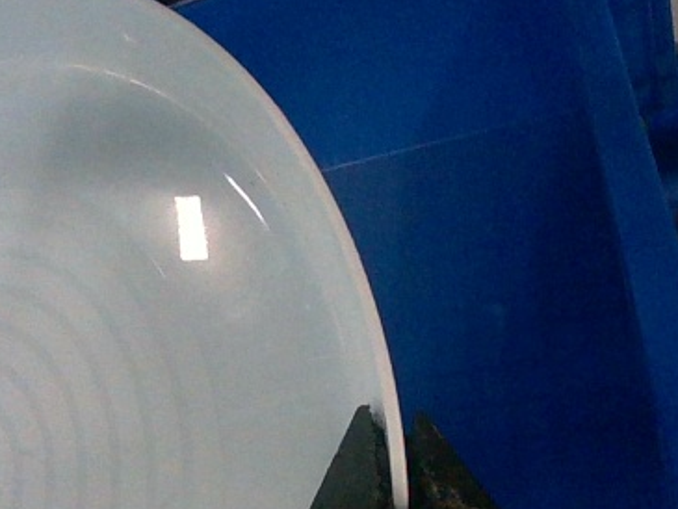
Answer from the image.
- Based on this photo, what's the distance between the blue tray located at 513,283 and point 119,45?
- 13.8 inches
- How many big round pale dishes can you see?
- Just one.
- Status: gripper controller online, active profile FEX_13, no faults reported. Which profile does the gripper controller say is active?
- FEX_13
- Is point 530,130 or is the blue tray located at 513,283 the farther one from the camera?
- point 530,130
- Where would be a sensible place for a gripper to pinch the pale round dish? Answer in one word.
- Rim
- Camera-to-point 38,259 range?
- 5.4 inches
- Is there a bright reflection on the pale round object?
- Yes, a bright patch of light is reflected on its surface.
